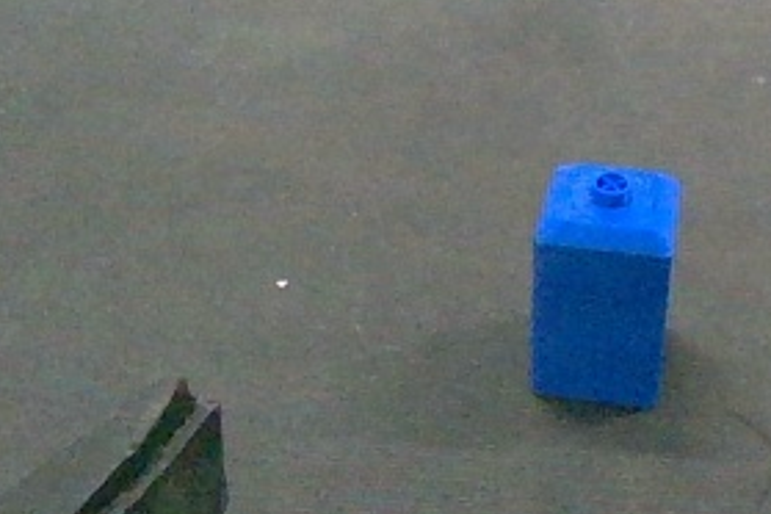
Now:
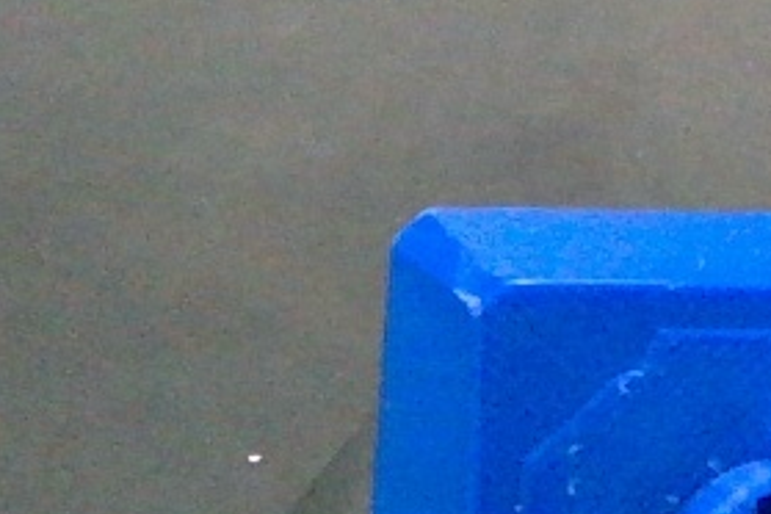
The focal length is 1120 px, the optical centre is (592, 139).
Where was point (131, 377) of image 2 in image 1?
[163, 228]
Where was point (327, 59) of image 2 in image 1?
out of view
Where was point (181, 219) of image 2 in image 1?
[199, 104]
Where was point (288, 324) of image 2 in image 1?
[306, 178]
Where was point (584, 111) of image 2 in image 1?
out of view
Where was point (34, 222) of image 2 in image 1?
[63, 116]
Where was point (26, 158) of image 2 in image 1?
[50, 67]
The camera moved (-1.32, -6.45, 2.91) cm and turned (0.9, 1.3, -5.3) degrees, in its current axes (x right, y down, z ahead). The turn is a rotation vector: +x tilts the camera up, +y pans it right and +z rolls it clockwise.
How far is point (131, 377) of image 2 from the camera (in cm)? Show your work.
Same point in image 1: (163, 228)
Lens distortion: small
Corrected for the turn = (163, 228) rotated by (-0.9, -1.3, 5.3) degrees = (126, 205)
Parallax in y = 205 − 377 = -172 px
Pixels from centre = 205 − 139 = 66 px
Depth = (focal length × move down − pixels from centre × move ahead) / parallax = (1120 × (-6.45) − 66 × 2.91) / (-172) = (-7224 − 192.06) / (-172) = -7416.06 / (-172) = 43.1 cm
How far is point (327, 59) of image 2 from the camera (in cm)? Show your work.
Same point in image 1: out of view, so can't triangulate
Depth ≈ 68.4 cm
